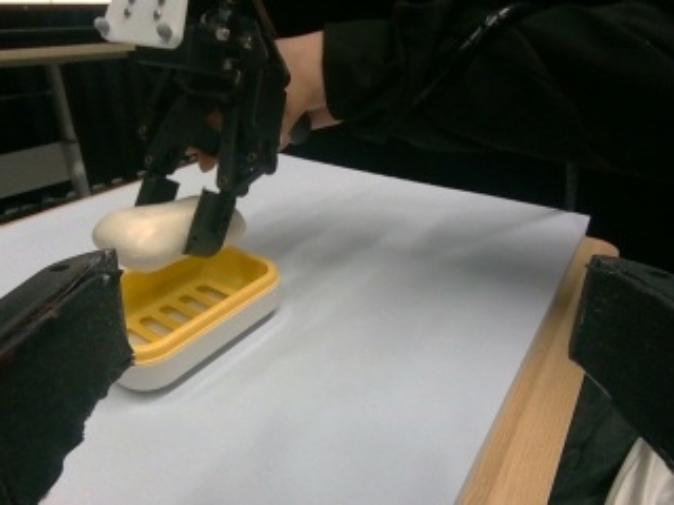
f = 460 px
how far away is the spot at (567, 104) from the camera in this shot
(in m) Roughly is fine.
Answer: 0.30 m
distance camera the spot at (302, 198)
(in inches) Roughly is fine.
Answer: 22 in
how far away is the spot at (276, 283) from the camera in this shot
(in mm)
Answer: 321 mm
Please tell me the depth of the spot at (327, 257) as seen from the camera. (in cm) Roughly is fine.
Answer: 42 cm
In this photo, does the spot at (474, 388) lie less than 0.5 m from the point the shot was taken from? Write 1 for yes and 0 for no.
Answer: 1
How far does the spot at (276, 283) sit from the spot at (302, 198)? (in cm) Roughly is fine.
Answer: 24 cm
